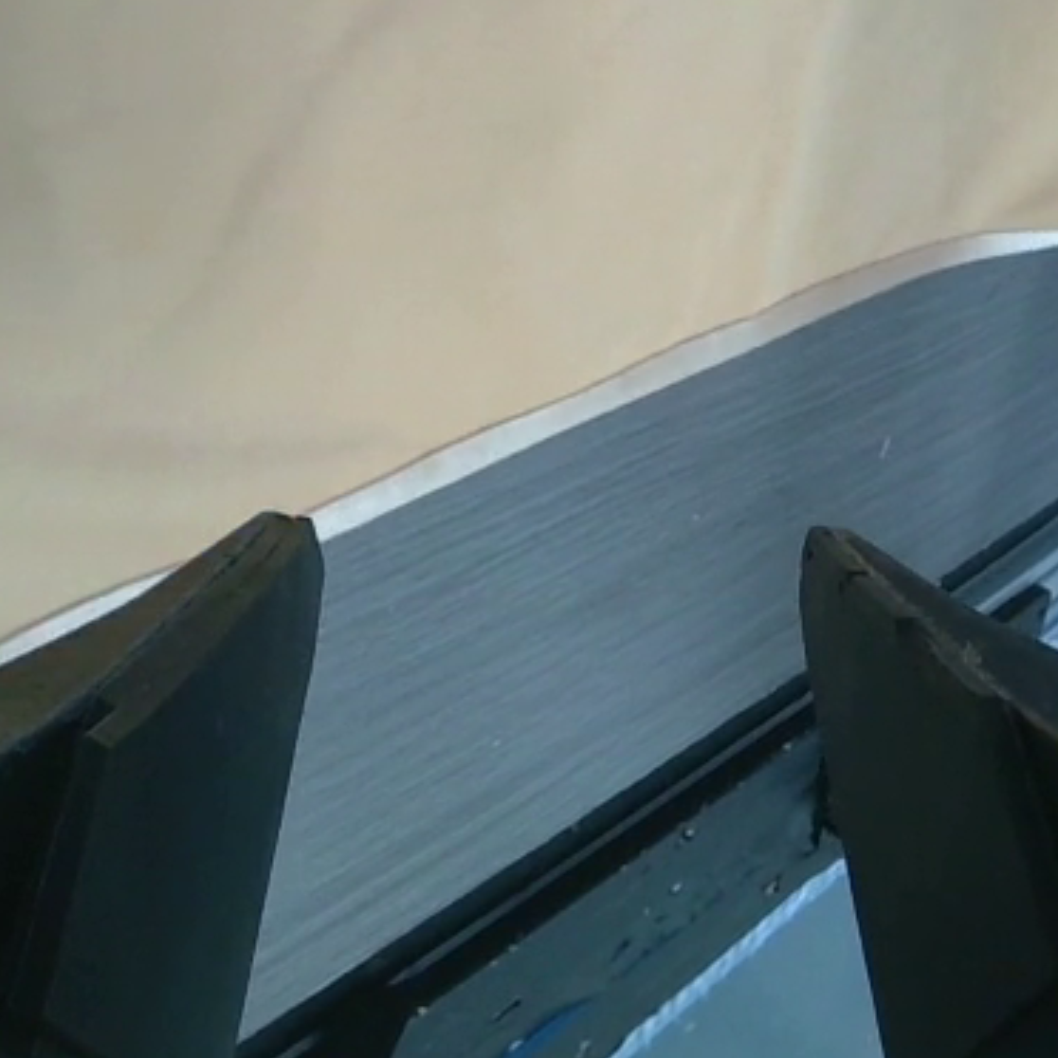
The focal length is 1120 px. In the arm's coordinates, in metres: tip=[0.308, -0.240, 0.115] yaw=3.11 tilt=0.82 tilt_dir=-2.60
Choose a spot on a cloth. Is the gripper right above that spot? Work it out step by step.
Cloth: pixel (209, 109)
Spot straight below the gripper: (208, 318)
Error right in the picture ≈ 0.005 m
Error up in the picture ≈ 0.040 m
Picture right, in the arm's axes = (cos(yaw), sin(yaw)) = (cos(3.11), sin(3.11)) = (-1.000, 0.032)
Picture up, in the arm's axes = (-sin(yaw), cos(yaw)) = (-0.032, -1.000)
Move = error right · picture right + error up · picture up = 0.005 · (-1.000, 0.032) + 0.040 · (-0.032, -1.000) = (-0.006, -0.040) m
New position = tip + move = (0.308, -0.240) + (-0.006, -0.040) = (0.302, -0.280) m
Length of the move = √((-0.006)² + (-0.040)²) = 0.040 m
Lined up (within 0.02 m)? 0.040 ≥ 0.02, so no
